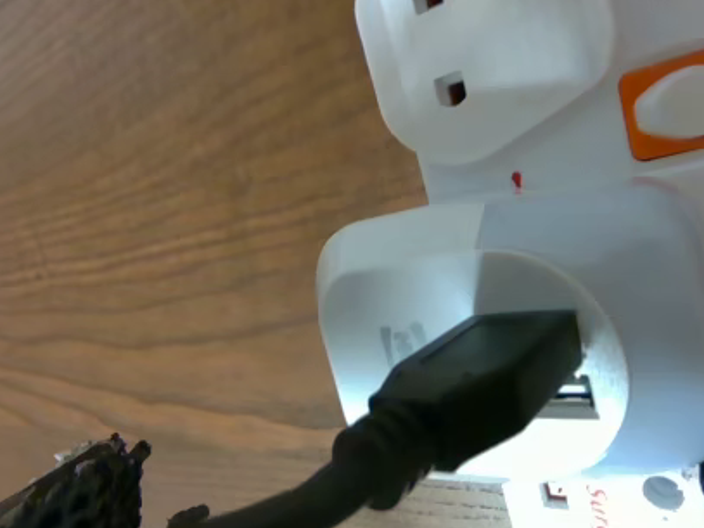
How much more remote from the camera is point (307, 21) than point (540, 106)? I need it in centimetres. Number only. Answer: 5.9
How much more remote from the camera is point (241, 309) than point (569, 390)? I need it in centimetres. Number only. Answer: 12.7
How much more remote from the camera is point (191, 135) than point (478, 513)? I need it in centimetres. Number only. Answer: 2.9
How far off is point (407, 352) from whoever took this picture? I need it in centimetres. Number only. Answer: 9.5
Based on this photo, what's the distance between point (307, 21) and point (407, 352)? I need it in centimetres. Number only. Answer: 10.7
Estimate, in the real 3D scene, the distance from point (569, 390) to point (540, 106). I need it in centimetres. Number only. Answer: 5.1
